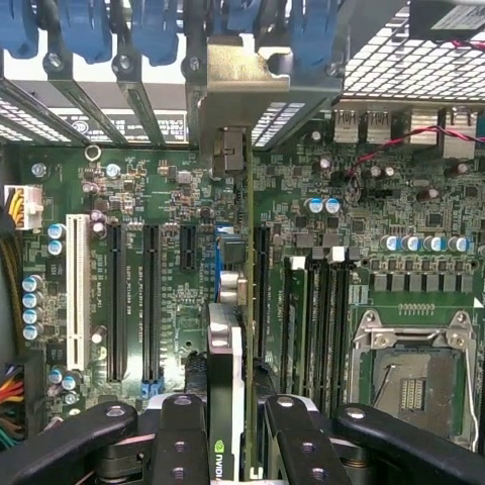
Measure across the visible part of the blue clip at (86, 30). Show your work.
True size ≈ 1.3 cm
Edge pixels: (62, 34), (109, 27)
Size in the image = √((109 - 62)² + (34 - 27)²) = 48 px
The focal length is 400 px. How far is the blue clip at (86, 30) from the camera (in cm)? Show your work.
Distance from the camera = focal length × true size / size in the image = 400 × 1.3 / 48 = 10.8 cm
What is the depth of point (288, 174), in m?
0.228
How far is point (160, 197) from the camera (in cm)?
22.7
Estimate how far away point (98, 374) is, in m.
0.232
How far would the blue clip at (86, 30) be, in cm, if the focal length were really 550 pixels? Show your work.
Distance from the camera = focal length × true size / size in the image = 550 × 1.3 / 48 = 14.9 cm
